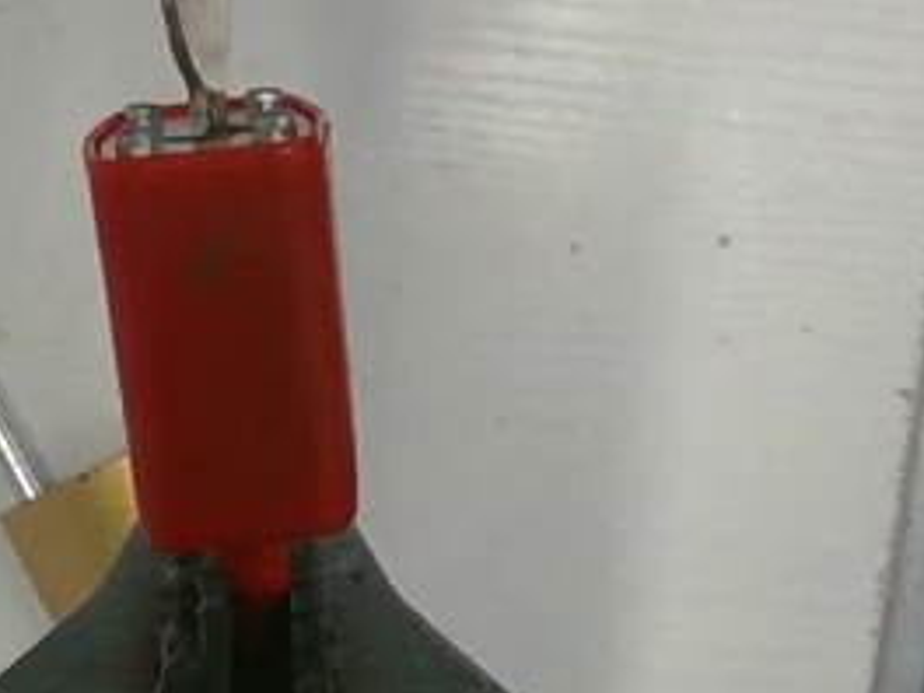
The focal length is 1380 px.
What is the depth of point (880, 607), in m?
0.28
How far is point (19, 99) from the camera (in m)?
0.29
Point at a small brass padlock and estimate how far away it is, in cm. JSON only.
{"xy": [71, 526], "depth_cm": 28.3}
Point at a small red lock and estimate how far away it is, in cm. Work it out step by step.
Pixel: (218, 253)
Edge pixels: (114, 341), (341, 320)
Span in pixels = √((341 − 114)² + (341 − 320)²) = 228 px
True span ≈ 1.7 cm
Distance from the camera = focal length × true span / span in pixels = 1380 × 1.7 / 228 = 10.3 cm
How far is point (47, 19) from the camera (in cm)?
28.7
